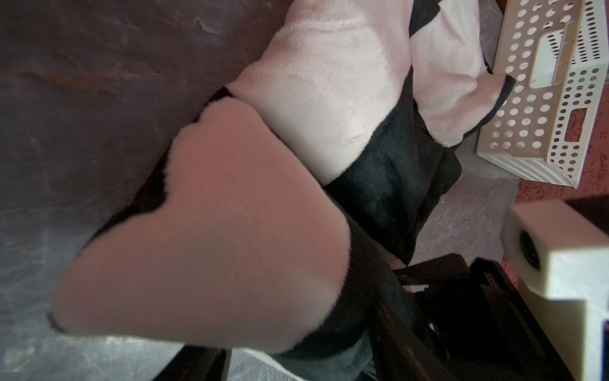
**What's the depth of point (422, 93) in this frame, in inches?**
8.9

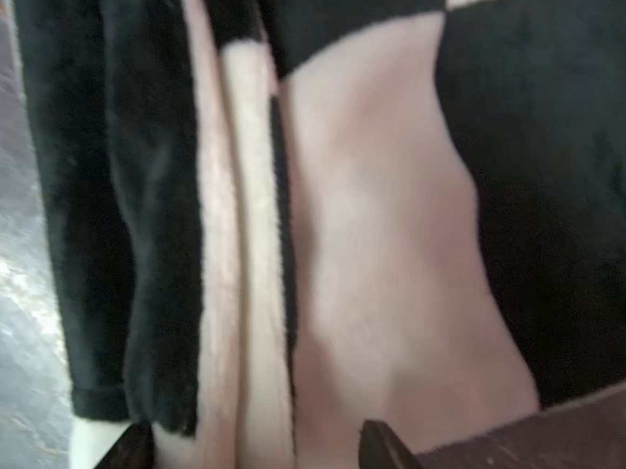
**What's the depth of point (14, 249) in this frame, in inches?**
4.6

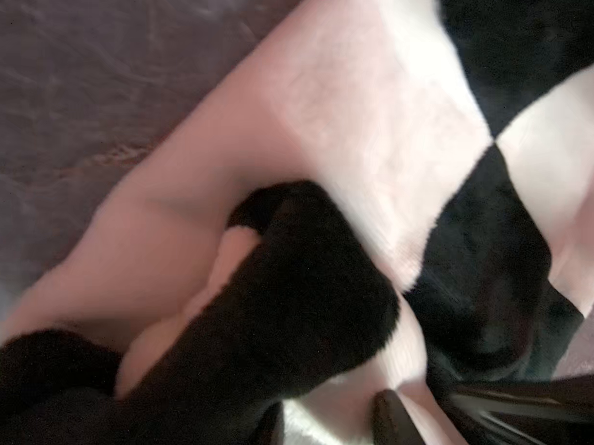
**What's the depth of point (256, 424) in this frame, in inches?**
3.0

